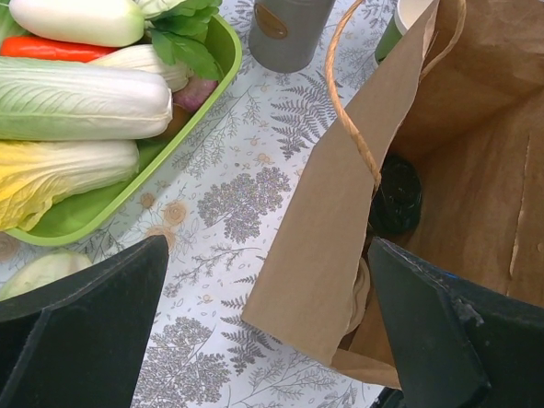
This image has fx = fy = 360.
Of point (226, 42) and point (505, 97), which lies nearer to the camera? Reply in plain English. Answer: point (505, 97)
Of point (118, 29) and point (15, 357), which lies nearer to the camera? Reply in plain English. Answer: point (15, 357)
Of point (129, 205) and point (434, 70), which lies nearer to the camera? Reply in plain English. Answer: point (434, 70)
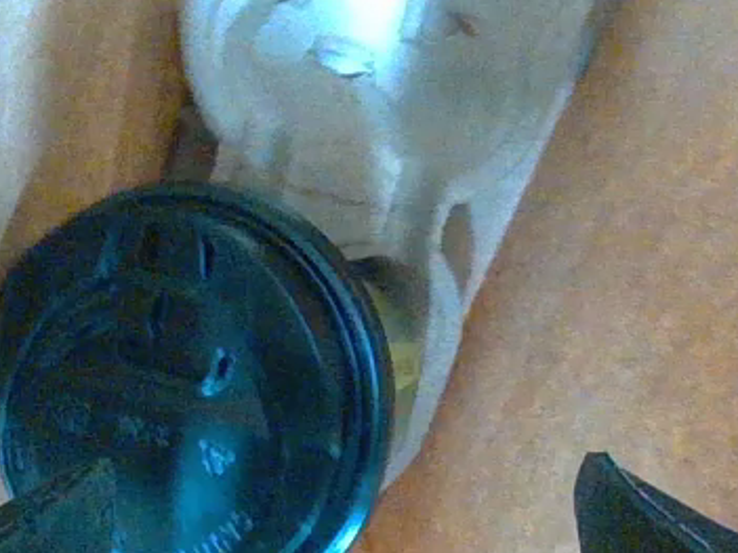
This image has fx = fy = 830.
Of point (642, 518) and point (101, 467), which lies nearer to the camera? Reply in plain English. Answer: point (642, 518)
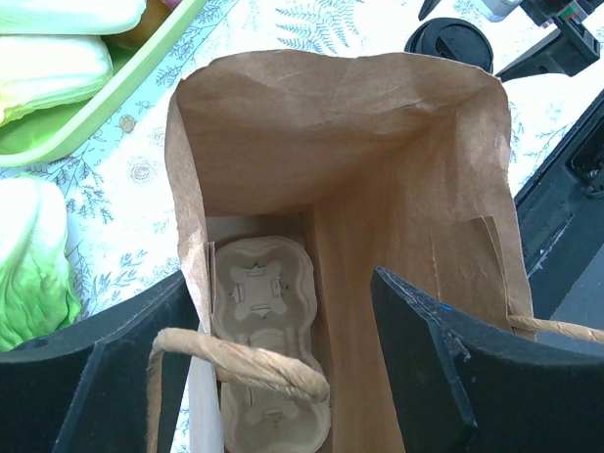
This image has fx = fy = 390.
Of point (567, 165) and point (178, 289), which lies nearer to the camera? Reply in plain English. Answer: point (178, 289)
